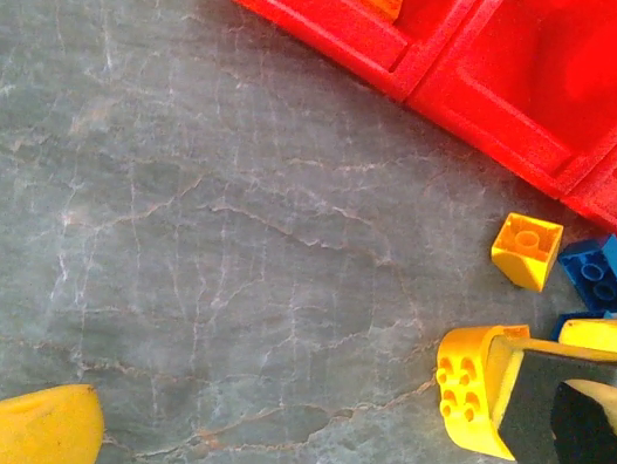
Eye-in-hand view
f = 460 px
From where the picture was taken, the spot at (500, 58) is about 33 centimetres away.
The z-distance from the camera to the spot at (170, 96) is 22 centimetres.
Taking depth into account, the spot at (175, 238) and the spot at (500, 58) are 26 centimetres apart.
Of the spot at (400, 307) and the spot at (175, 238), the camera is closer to the spot at (175, 238).
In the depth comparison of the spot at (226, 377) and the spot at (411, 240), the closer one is the spot at (226, 377).
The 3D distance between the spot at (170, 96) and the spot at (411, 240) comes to 15 centimetres.
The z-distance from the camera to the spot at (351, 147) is 26 centimetres.
